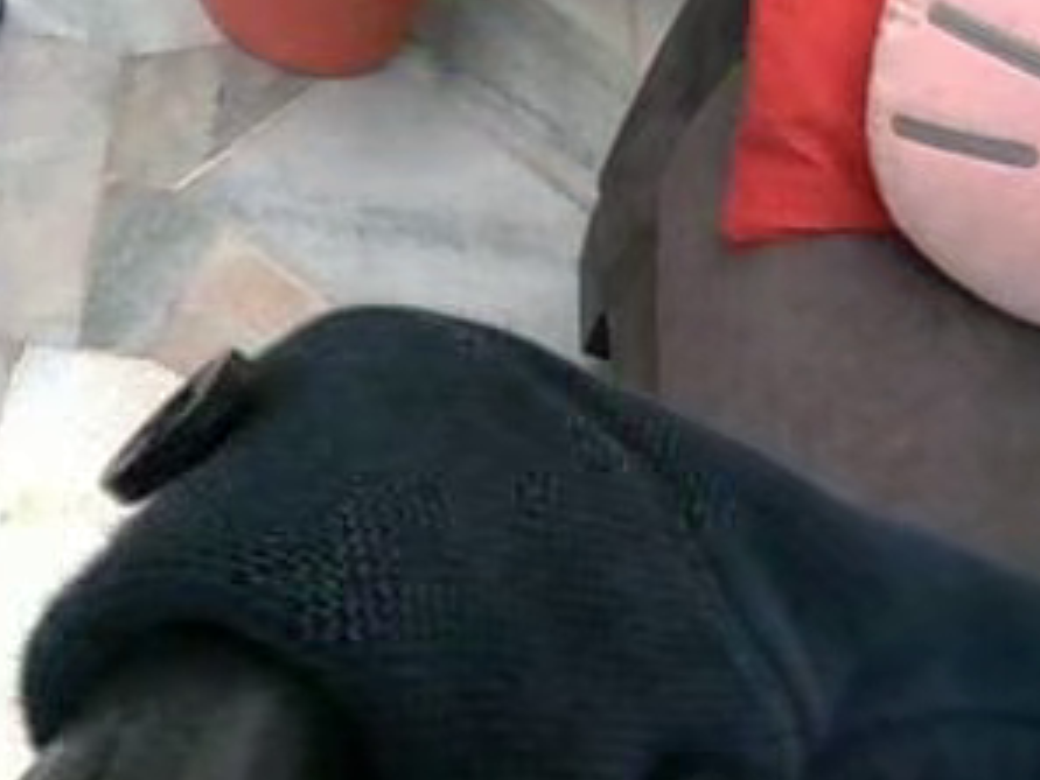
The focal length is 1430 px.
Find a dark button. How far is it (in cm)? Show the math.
Pixel: (194, 421)
Endpoints: (118, 498), (250, 367)
Size in the image = √((250 - 118)² + (498 - 367)²) = 186 px
Physical size ≈ 1.0 cm
Depth = focal length × physical size / size in the image = 1430 × 1.0 / 186 = 7.7 cm
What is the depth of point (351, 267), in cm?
118.9
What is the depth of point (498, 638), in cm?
6.7
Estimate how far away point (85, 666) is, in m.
0.066
